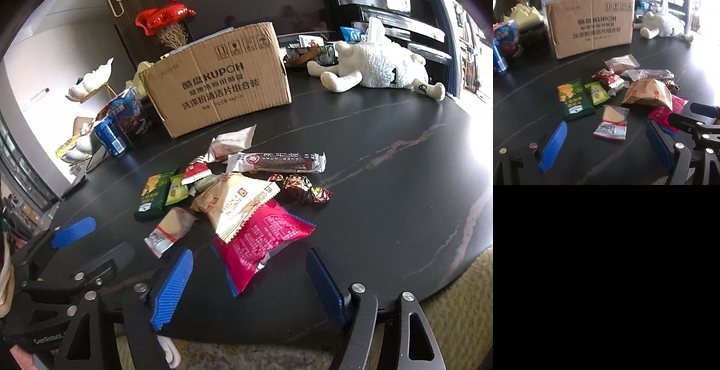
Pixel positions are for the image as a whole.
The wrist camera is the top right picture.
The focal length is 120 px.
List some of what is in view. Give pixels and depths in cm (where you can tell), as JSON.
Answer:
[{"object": "tabletop", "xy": [517, 98], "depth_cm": 20.2}, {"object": "small clear-and-silver packet", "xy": [613, 123]}]

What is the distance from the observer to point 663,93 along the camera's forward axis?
0.543 ft

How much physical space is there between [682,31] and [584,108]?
0.596 metres

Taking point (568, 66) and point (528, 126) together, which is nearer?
point (528, 126)

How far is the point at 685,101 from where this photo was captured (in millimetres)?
173

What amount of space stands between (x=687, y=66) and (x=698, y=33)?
3574mm

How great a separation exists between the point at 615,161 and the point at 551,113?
127 mm

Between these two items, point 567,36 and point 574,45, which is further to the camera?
point 574,45

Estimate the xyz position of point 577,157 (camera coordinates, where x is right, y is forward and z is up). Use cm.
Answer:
(-4.0, 13.9, -8.8)

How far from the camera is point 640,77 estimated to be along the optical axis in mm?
216

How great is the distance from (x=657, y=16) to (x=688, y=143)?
0.466m

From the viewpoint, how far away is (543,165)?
5.8 cm

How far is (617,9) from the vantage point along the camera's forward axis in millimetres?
248

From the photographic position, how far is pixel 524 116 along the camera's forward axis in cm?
17.5

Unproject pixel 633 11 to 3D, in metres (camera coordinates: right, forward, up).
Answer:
(0.076, 0.266, 0.228)

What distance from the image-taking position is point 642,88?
7.11 inches

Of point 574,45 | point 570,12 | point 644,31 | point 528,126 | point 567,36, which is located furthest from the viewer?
point 644,31

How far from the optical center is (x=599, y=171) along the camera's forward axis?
0.127 metres
